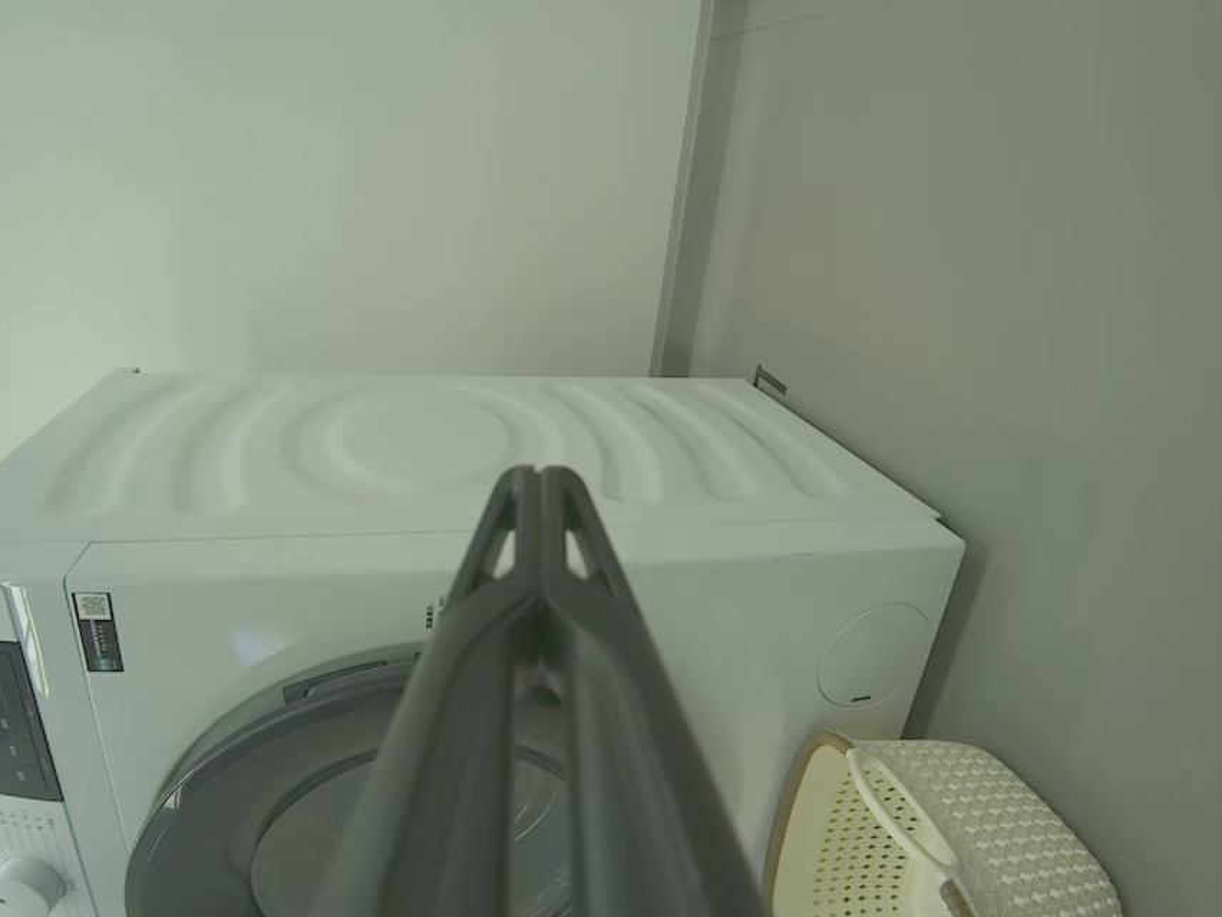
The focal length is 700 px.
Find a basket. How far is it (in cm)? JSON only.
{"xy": [964, 874], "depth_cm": 40.8}
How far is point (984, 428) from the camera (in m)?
0.543
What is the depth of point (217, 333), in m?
0.958
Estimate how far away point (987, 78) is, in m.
0.546
